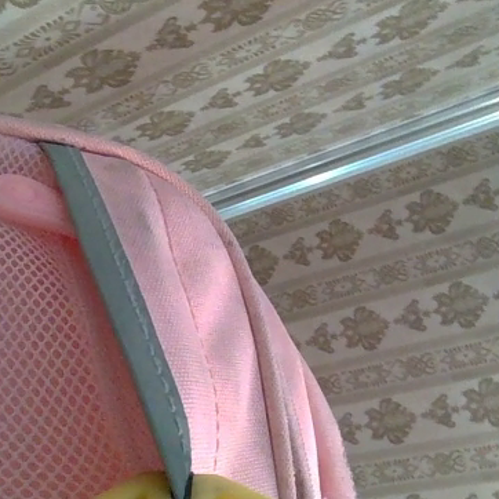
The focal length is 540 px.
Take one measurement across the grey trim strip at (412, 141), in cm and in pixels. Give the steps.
Actual size ~ 5.1 cm
Edge pixels: (405, 123), (417, 155)
Size in the image = sqrt((417 - 405)**2 + (155 - 123)**2) = 34 px
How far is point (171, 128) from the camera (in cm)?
63.7
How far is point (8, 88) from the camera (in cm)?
48.8
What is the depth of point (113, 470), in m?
0.11
